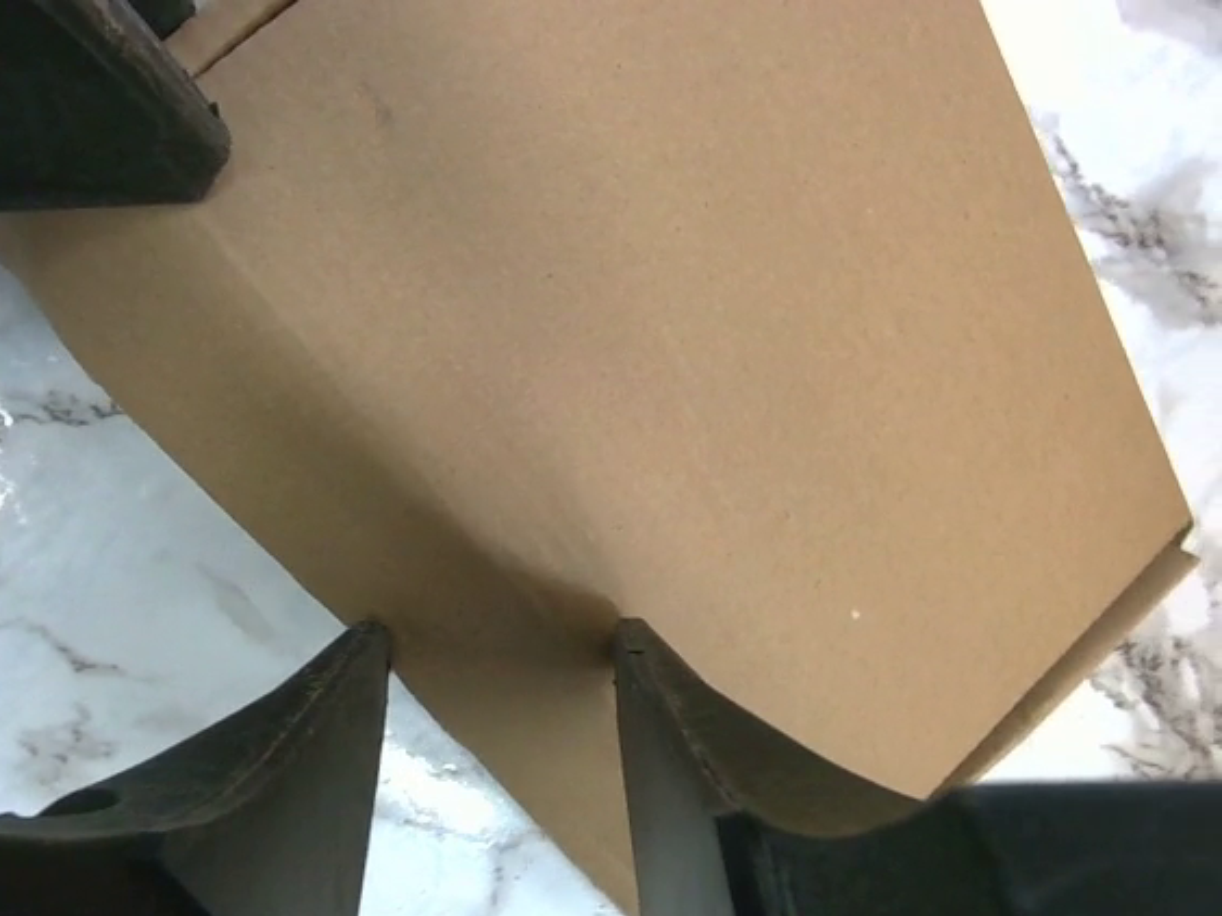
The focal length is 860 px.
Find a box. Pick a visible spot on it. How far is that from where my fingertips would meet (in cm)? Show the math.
Where the fingertips would meet: pixel (498, 638), depth ≈ 14.9 cm
Box: pixel (702, 283), depth ≈ 14.8 cm
Ahead = object depth − fingertip depth = 14.8 − 14.9 = -0.1 cm
Right of the fingertips ≈ 3.5 cm
Down from the fingertips ≈ -6.2 cm
Total distance = √(ahead² + right² + down²) = √((-0.1)² + 3.5² + (-6.2)²) = 7.1 cm
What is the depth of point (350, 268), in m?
0.129
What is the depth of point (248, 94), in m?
0.119
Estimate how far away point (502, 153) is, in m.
0.133
